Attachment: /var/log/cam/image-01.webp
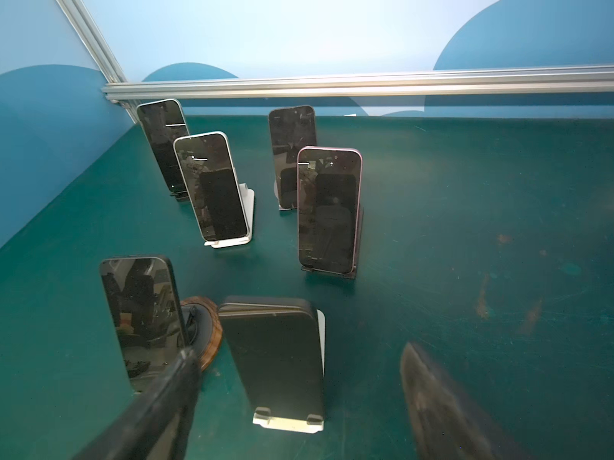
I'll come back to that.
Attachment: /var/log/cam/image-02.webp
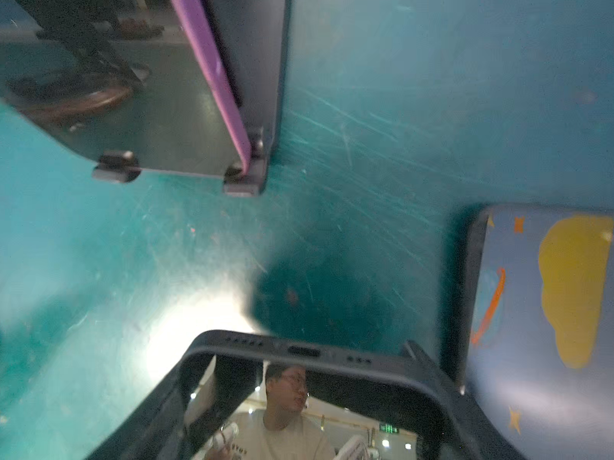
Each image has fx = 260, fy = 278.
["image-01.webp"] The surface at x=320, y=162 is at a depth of 0.28 m.
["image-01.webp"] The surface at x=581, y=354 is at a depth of 0.27 m.
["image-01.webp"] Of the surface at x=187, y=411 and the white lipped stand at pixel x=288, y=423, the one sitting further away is the white lipped stand at pixel x=288, y=423.
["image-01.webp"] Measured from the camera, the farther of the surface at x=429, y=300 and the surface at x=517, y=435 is the surface at x=429, y=300.
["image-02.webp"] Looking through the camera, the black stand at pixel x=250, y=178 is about 0.09 m away.
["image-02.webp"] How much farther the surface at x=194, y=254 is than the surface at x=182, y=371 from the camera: 0.04 m.
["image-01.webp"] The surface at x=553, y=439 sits 0.24 m from the camera.
